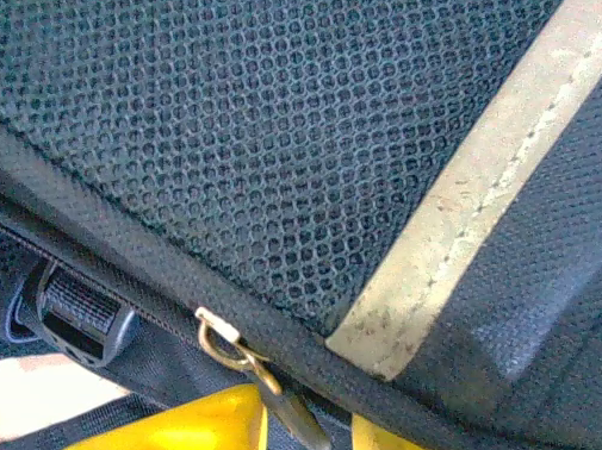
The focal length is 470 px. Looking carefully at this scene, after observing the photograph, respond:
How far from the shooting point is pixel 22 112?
69 mm

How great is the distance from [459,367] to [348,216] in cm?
2.7

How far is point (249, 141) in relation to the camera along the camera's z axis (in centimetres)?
7.1

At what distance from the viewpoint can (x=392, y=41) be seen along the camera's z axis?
0.251 feet

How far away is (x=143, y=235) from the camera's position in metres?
0.067

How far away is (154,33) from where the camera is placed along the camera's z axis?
74mm

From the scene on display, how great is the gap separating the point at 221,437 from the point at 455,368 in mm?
36

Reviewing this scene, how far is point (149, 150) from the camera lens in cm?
7.0

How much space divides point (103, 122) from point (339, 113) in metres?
0.036

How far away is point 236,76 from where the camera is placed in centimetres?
7.4

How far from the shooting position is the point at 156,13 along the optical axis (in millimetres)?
75

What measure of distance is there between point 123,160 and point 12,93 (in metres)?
0.020

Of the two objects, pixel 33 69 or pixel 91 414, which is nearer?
pixel 33 69

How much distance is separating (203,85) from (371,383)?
2.02 inches

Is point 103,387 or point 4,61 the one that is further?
point 103,387

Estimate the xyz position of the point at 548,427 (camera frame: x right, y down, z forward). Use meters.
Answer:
(0.036, 0.029, 0.066)

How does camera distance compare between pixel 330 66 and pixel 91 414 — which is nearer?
pixel 330 66

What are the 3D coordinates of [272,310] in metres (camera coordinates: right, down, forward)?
(-0.004, 0.012, 0.066)

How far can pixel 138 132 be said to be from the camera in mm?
70

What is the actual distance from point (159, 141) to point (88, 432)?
0.204 metres

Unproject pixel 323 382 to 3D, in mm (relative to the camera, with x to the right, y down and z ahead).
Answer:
(3, 22, 65)
